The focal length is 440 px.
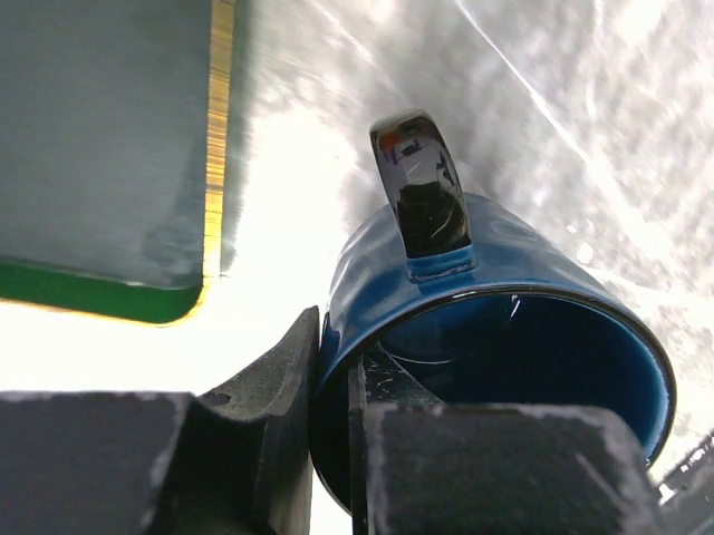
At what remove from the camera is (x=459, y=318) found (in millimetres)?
185

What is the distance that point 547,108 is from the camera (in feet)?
0.602

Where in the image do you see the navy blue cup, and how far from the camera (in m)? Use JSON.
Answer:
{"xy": [491, 290], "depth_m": 0.094}

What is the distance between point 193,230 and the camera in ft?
0.680

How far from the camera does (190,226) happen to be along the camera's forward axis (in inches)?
8.15

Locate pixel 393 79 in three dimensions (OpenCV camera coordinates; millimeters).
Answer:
(16, -79, 181)

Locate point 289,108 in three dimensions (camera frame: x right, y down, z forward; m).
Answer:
(-0.028, -0.069, 0.187)

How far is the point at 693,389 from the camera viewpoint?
0.790 ft

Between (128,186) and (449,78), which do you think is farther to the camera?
(128,186)

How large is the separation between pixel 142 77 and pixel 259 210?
73 mm

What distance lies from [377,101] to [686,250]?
6.43 inches

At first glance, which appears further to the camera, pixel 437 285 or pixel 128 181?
pixel 128 181

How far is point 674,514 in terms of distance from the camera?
0.279 meters

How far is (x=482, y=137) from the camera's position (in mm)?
189

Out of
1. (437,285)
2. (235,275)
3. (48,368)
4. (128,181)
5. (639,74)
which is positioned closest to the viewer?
(437,285)

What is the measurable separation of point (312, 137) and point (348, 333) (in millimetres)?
113

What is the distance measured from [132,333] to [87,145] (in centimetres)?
10.0

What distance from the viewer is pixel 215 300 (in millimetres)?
226
